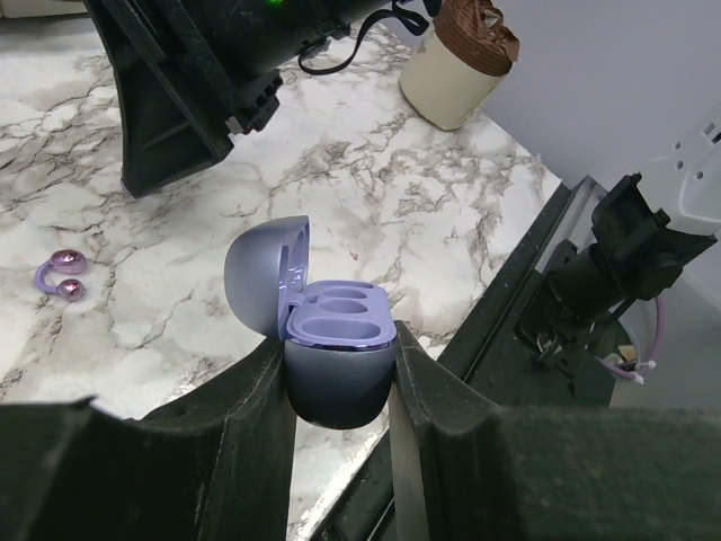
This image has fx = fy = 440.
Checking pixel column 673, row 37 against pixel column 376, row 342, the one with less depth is pixel column 376, row 342.
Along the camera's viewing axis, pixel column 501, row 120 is 704 mm out.
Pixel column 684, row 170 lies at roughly 332 mm from the camera.
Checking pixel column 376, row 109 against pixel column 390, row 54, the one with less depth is pixel column 376, row 109.
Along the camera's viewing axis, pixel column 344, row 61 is 563 mm out.
